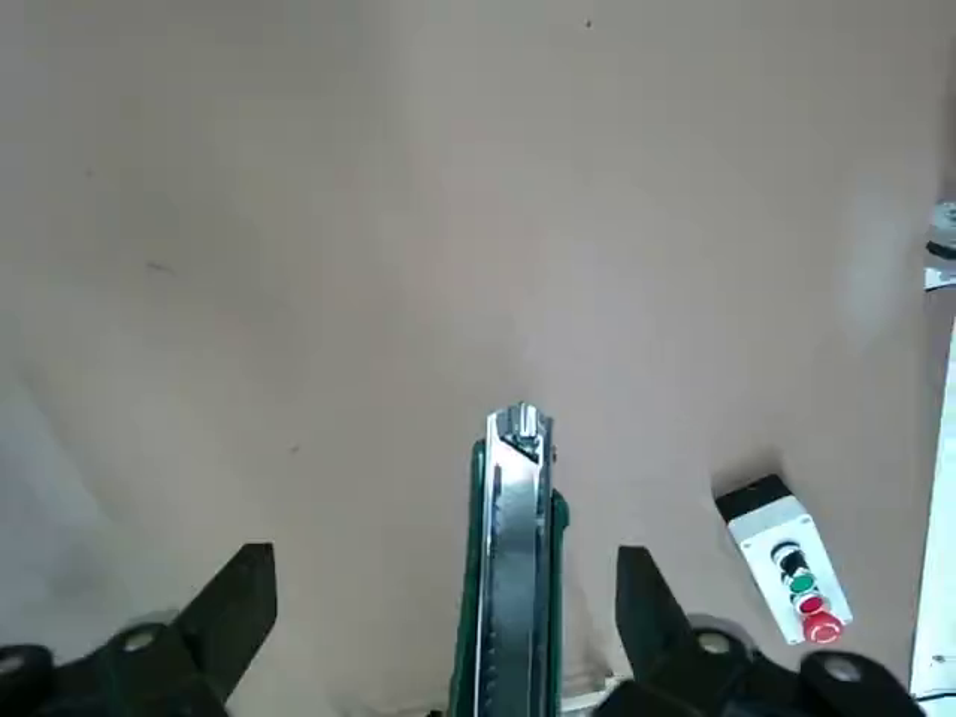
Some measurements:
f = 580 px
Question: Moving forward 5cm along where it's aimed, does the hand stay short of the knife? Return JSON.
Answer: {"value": false}

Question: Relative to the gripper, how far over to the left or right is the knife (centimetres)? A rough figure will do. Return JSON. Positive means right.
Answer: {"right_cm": 2}

